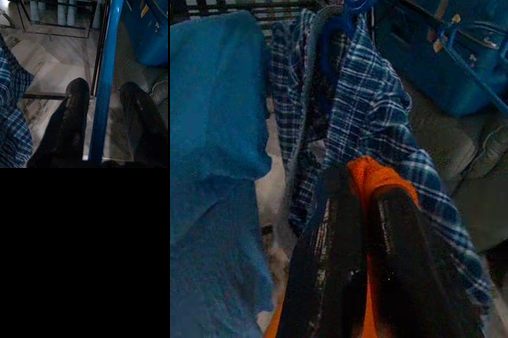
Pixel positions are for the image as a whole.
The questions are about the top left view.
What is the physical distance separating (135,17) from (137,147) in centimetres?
56.7

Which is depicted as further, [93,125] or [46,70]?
[46,70]

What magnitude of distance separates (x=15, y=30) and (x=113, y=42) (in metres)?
1.30

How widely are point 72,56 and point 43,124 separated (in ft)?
1.74

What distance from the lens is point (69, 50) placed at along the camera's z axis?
110.4 centimetres

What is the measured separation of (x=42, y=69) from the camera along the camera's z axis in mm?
984

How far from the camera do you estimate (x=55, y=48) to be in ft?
3.62

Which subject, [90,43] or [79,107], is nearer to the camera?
[79,107]

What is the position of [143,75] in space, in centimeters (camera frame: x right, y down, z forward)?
(21.7, -3.1, 50.7)

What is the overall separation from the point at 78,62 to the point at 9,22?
0.64m

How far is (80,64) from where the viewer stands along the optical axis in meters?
1.03

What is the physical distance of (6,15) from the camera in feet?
3.57

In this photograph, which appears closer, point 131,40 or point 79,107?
point 79,107

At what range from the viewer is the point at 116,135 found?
2.493 ft

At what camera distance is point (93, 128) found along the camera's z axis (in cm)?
7.4

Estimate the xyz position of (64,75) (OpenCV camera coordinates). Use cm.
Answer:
(-12.8, -5.7, 96.1)

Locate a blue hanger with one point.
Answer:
[106,70]

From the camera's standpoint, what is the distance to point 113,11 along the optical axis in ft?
0.31
